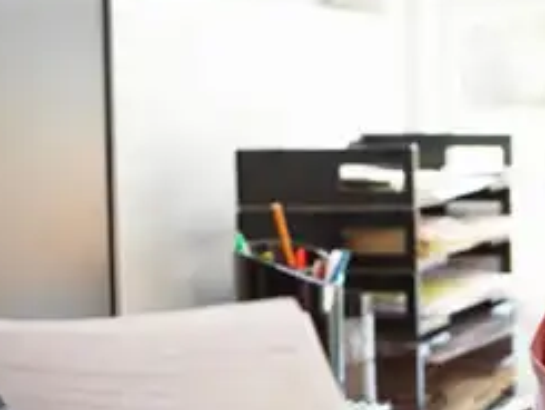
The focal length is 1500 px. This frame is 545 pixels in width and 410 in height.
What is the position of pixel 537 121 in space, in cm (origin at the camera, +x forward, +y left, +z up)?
(238, -42, 13)

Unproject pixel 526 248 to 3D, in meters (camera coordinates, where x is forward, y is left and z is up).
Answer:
(2.33, -0.40, -0.07)

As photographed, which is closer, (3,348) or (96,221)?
(3,348)

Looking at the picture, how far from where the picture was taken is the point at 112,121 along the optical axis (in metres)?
1.27

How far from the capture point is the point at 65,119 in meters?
1.19

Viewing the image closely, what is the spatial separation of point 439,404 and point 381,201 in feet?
0.87

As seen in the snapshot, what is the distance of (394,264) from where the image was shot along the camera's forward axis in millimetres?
1731

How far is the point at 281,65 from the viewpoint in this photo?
6.72 feet

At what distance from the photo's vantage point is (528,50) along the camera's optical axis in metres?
2.40

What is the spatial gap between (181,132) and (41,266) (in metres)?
0.65

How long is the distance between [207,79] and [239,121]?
0.10m

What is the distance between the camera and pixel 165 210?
175 cm

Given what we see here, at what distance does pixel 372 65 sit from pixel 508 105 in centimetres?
24

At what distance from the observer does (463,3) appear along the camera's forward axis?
2.45 meters

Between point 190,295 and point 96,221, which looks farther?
point 190,295

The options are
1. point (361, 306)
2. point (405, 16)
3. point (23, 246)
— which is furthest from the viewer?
point (405, 16)

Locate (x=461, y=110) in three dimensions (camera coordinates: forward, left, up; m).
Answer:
(2.47, -0.31, 0.16)

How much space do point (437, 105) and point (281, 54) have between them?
1.69 ft

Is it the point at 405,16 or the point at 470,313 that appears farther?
the point at 405,16

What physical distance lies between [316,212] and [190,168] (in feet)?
0.57

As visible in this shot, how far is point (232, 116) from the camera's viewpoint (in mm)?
1912

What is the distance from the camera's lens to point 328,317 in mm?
1510

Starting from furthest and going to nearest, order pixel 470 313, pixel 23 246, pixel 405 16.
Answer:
pixel 405 16 → pixel 470 313 → pixel 23 246
